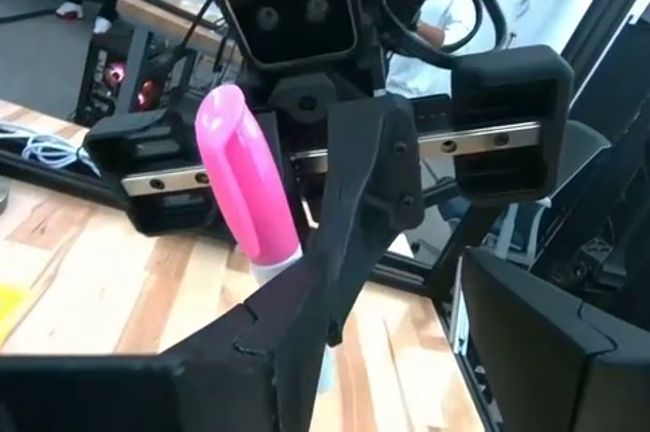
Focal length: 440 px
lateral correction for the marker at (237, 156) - left: 3 cm
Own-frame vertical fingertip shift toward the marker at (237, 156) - up
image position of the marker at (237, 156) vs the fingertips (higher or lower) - higher
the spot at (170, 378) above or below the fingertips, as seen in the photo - below
